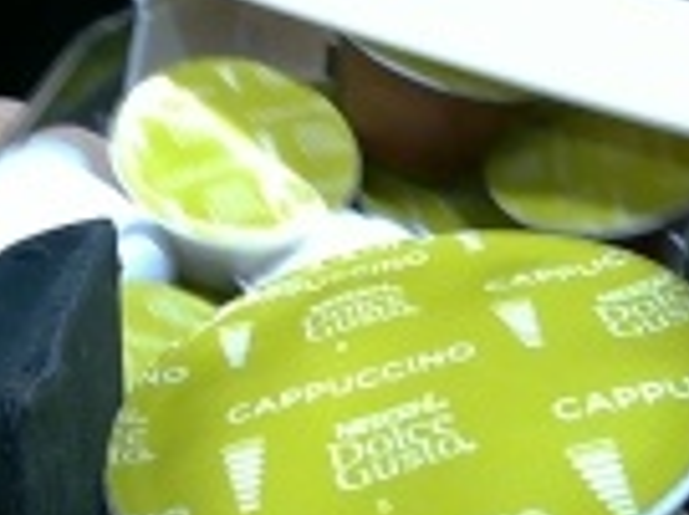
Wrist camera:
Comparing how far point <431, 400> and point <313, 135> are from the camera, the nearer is point <431, 400>.
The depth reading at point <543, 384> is 9.4 centimetres.
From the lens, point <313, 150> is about 24.3 centimetres away.
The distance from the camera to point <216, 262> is 22.8 centimetres.
